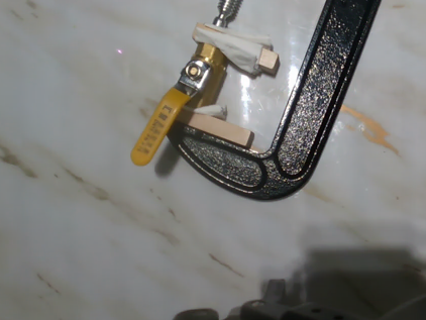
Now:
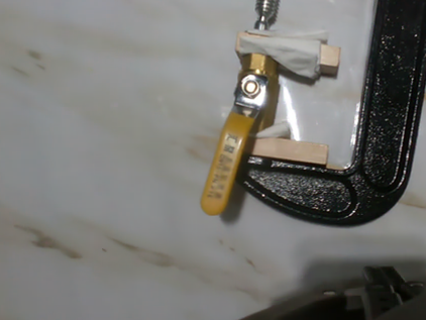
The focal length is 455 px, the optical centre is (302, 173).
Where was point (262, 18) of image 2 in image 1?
[221, 16]
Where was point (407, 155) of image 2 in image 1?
[315, 153]
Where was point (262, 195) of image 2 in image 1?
[191, 159]
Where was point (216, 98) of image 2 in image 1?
[172, 72]
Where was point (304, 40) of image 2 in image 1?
[248, 42]
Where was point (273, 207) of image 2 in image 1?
[198, 171]
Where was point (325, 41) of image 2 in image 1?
[270, 47]
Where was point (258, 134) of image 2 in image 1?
[196, 110]
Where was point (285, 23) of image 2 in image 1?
[242, 24]
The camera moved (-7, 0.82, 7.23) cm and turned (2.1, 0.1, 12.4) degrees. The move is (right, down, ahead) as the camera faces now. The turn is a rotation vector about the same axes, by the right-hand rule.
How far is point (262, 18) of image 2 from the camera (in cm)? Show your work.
In image 1: (221, 16)
Lens distortion: small
Without the rotation = (221, 16) rotated by (-2.1, -0.1, -12.4) degrees = (191, 55)
Disparity in x = 191 − 262 = -71 px
Pixels from centre = 191 − 302 = -111 px
Depth = (focal length × move right − pixels from centre × move ahead) / disparity = (455 × (-7) − (-111) × 7.23) / (-71) = (-3185 − (-802.53)) / (-71) = -2382.47 / (-71) = 33.6 cm
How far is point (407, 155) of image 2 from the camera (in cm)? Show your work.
In image 1: (315, 153)
Lens distortion: small
Without the rotation = (315, 153) rotated by (-2.1, -0.1, -12.4) degrees = (311, 167)
Disparity in x = 311 − 407 = -96 px
Pixels from centre = 311 − 302 = 9 px
Depth = (focal length × move right − pixels from centre × move ahead) / disparity = (455 × (-7) − 9 × 7.23) / (-96) = (-3185 − 65.07) / (-96) = -3250.07 / (-96) = 33.9 cm
